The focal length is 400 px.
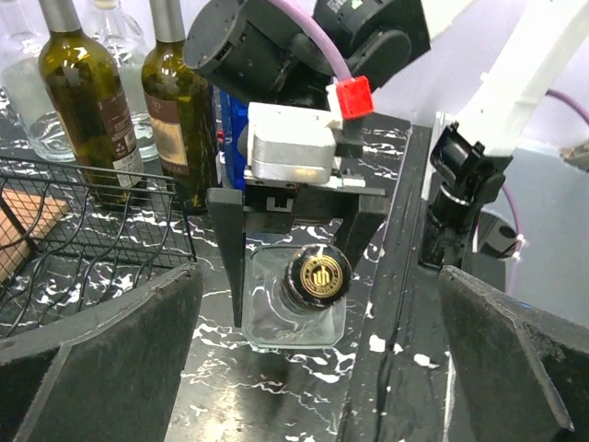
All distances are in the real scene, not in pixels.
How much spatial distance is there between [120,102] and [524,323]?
18.68 inches

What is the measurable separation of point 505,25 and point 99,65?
59.3cm

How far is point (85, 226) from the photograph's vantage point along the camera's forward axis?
526 mm

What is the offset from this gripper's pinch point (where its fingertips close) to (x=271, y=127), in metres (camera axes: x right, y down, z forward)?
(-0.021, -0.066, 0.053)

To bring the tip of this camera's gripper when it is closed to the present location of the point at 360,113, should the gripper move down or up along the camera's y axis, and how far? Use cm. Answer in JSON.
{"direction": "up", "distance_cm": 7.5}

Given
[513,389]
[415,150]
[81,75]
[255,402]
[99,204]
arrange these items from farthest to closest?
[415,150] > [99,204] > [81,75] > [255,402] > [513,389]

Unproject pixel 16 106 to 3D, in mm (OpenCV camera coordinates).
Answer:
(-369, -152, 555)

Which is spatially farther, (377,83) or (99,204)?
(99,204)

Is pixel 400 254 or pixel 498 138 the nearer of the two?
pixel 498 138

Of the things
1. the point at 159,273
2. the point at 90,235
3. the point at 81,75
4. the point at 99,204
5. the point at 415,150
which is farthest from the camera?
the point at 415,150

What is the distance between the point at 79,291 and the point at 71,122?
18.7 centimetres

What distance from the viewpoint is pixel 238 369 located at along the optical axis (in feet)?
1.336

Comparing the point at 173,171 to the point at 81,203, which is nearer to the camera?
the point at 173,171

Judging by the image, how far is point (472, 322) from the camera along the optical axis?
0.111 meters

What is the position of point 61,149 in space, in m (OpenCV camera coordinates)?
(-0.348, -0.107, 0.621)

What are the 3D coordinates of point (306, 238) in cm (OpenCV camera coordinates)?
(1.7, 2.3, 53.3)

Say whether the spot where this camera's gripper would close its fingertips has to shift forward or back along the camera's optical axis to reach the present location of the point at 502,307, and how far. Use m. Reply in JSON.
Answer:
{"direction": "back", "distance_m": 0.054}

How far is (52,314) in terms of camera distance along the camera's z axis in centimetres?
44.0

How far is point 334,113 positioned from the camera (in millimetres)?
208

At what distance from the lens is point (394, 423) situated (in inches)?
15.00

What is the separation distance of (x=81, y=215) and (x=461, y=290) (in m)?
0.532

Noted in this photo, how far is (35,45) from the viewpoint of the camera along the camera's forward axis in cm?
51.8

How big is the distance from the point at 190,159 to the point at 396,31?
0.295m

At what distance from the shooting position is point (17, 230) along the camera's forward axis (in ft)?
1.619

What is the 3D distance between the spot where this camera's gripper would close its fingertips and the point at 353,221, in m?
0.123

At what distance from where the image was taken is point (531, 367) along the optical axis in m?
0.078

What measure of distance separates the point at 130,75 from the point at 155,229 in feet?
0.669
